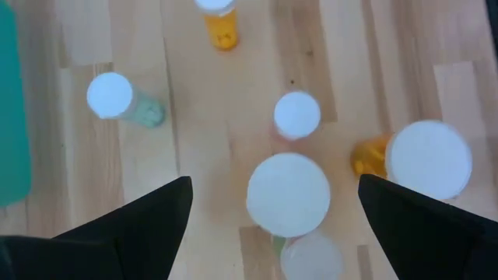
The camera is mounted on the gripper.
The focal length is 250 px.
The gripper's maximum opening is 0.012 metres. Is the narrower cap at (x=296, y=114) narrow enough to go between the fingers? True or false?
false

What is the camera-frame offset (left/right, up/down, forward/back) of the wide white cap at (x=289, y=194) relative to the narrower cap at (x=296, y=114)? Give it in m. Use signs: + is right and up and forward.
-0.005, -0.043, -0.008

